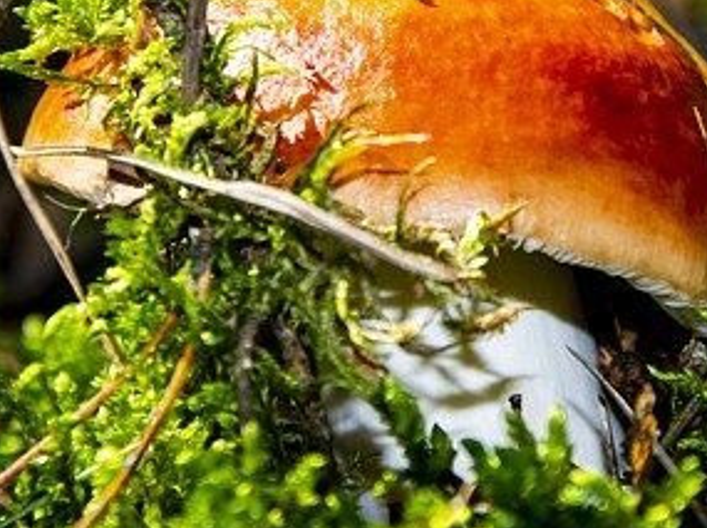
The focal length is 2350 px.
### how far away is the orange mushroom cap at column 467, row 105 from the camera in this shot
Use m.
About 0.221 meters

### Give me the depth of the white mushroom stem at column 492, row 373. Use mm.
About 239 millimeters

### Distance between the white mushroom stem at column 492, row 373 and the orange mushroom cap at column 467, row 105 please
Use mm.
About 33 millimeters

